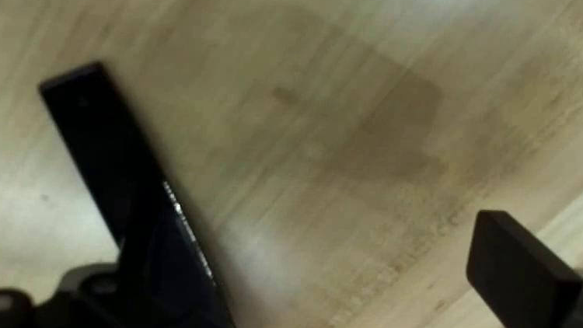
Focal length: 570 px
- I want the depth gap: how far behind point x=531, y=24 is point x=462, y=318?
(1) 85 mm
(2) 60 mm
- (2)
